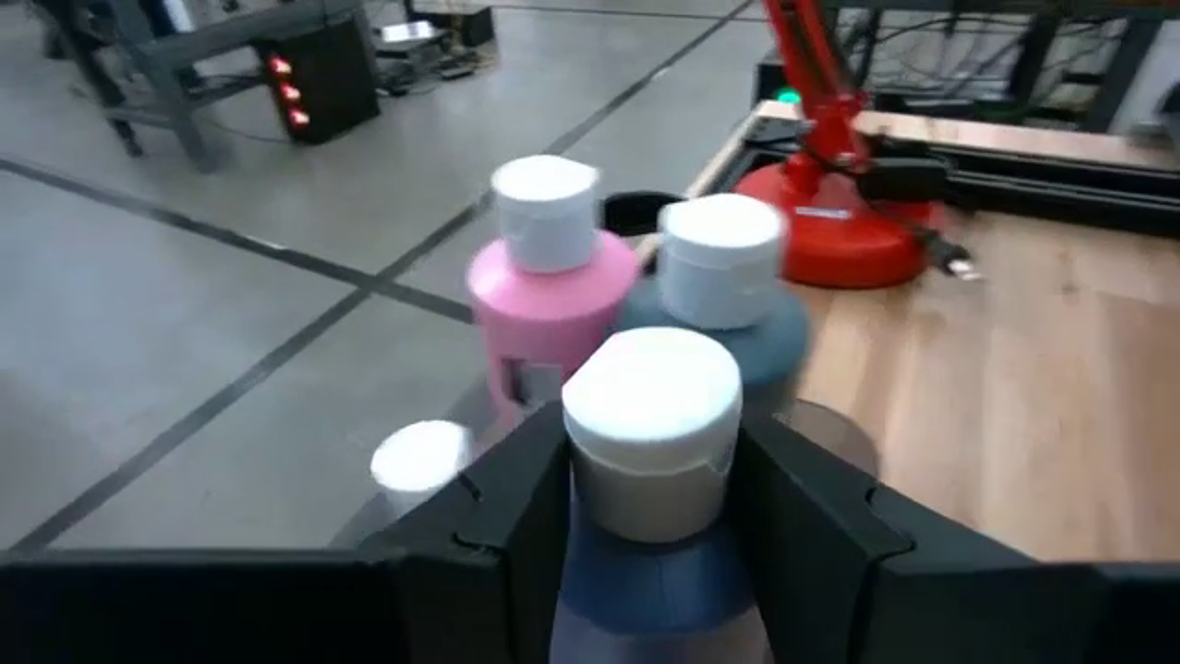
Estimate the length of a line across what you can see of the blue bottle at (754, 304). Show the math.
Physical size: about 4.0 cm
Edge pixels: (659, 267), (808, 326)
Size in the image = sqrt((808 - 659)^2 + (326 - 267)^2) = 160 px
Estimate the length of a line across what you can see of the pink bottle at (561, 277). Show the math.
Physical size: about 4.8 cm
Edge pixels: (472, 297), (637, 261)
Size in the image = sqrt((637 - 472)^2 + (297 - 261)^2) = 169 px
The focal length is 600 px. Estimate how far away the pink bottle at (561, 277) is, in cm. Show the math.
Distance from the camera = focal length * physical size / size in the image = 600 * 4.8 / 169 = 17.0 cm
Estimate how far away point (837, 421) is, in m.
0.202
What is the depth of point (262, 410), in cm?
156.2
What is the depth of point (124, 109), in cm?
295.7
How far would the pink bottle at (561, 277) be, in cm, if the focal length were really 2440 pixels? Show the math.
Distance from the camera = focal length * physical size / size in the image = 2440 * 4.8 / 169 = 69.3 cm
